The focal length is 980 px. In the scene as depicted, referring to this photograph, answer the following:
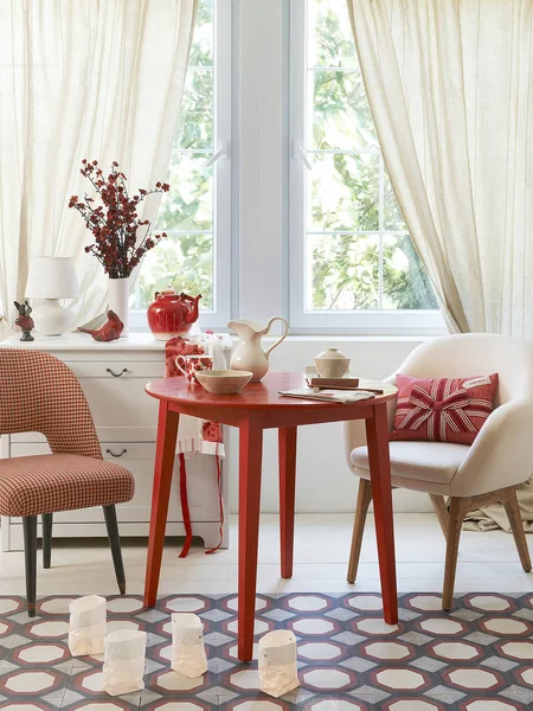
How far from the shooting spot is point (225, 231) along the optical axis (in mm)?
3988

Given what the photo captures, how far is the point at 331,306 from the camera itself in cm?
409

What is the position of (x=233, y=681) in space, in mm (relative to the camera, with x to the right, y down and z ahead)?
(-80, 799, 2406)

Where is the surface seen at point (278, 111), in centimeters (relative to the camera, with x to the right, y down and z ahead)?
(5, -96, 389)

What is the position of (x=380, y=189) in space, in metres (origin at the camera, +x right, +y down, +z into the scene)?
(0.47, -0.68, 4.04)

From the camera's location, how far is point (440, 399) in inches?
130

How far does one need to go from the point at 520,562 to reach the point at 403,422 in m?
0.62

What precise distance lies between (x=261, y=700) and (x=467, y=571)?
115 centimetres

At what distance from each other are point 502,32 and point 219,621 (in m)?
2.48

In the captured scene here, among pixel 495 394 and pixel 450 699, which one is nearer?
pixel 450 699

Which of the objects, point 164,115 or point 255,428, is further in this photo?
point 164,115

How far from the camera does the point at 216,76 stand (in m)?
3.93

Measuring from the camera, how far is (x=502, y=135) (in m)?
3.83

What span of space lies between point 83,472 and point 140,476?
1.85 ft

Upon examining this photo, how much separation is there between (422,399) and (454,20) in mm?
1525

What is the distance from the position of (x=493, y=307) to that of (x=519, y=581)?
1.17 m

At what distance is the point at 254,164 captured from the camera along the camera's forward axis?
391cm

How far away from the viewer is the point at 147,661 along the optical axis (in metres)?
2.50

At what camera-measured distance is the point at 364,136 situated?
4.01 meters

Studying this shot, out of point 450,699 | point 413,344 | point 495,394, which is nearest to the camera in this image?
point 450,699

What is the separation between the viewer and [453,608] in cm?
289

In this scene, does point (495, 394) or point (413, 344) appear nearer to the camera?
point (495, 394)

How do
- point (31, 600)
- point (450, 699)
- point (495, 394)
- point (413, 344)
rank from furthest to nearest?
point (413, 344) → point (495, 394) → point (31, 600) → point (450, 699)
